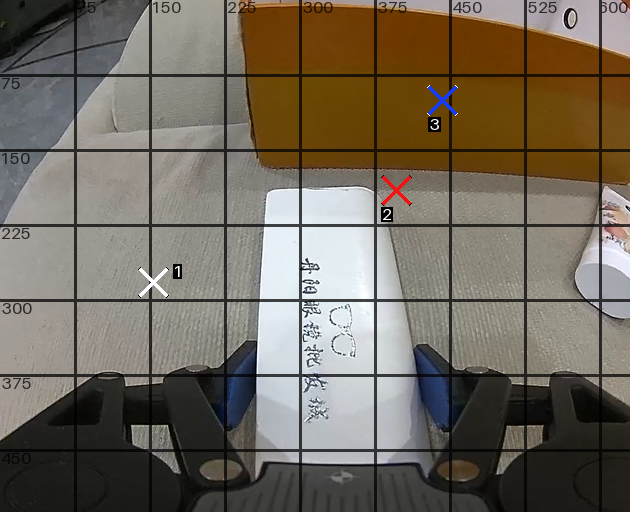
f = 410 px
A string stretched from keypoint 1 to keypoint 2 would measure 149 mm.
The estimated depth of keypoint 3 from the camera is 202 mm.
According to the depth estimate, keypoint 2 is 241 mm from the camera.
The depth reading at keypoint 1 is 200 mm.
